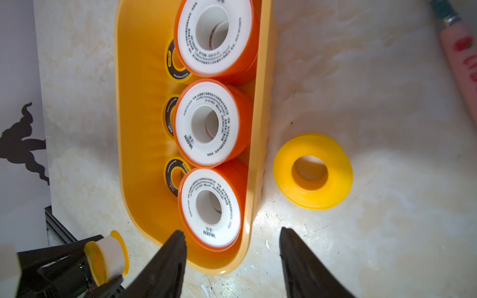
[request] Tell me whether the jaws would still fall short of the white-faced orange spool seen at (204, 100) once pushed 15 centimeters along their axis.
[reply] No
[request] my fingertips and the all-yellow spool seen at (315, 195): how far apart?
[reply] 7.9 centimeters
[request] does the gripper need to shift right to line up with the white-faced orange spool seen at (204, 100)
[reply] No
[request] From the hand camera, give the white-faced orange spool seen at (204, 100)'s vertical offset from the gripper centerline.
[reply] 5.4 centimeters up
